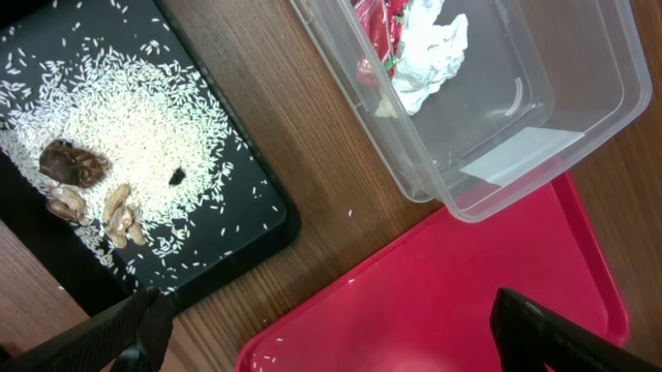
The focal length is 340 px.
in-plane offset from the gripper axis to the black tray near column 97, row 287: 207 mm left and 137 mm down
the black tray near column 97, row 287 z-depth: 294 mm
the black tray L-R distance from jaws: 207 mm left
